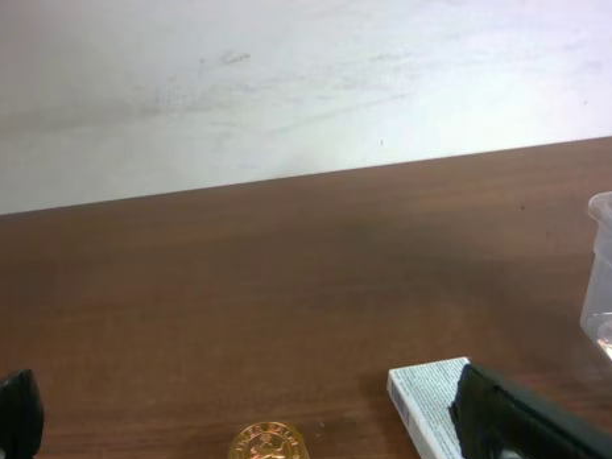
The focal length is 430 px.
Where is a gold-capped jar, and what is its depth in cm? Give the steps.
Location: (267, 447)
Endpoints: (230, 448), (305, 448)
Span in the image = 305 - 230 = 75 px
Actual span ~ 3.6 cm
Distance from the camera = focal length * actual span / span in the image = 430 * 3.6 / 75 = 20.6 cm
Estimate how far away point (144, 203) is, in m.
0.61
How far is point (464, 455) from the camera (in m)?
0.09
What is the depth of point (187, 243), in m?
0.50
